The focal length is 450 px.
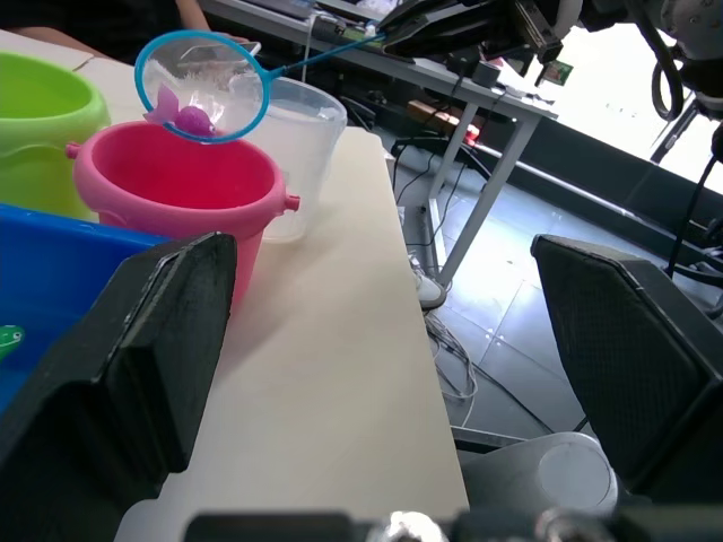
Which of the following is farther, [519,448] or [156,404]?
[519,448]

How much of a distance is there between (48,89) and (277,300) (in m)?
0.199

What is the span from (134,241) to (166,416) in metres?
0.150

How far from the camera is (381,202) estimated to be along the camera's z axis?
48.7 centimetres

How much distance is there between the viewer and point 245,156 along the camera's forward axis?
267 millimetres

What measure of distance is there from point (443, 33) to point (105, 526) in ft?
0.934

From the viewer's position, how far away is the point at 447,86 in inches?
40.18

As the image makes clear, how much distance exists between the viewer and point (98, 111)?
250 millimetres

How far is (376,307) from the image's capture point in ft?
1.118

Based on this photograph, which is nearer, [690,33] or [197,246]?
[197,246]

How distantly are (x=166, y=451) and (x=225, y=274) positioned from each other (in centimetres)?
3.8

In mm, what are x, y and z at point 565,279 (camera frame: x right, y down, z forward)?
(40, 2, 87)

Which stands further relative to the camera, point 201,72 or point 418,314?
point 418,314

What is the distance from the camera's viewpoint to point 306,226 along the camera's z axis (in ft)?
1.310

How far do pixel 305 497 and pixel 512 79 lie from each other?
3.788 feet

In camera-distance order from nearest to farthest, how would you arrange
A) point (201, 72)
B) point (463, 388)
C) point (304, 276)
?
point (201, 72) < point (304, 276) < point (463, 388)

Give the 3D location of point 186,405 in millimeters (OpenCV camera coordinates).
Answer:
(-27, 21, 69)

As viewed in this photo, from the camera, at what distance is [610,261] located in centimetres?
7.4

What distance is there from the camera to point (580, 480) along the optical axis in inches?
13.77

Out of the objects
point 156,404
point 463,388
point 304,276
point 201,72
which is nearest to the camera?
point 156,404

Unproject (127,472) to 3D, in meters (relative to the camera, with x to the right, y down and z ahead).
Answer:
(-0.033, 0.029, 0.062)

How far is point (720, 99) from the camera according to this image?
277 millimetres

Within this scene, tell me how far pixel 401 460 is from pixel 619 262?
0.655 feet
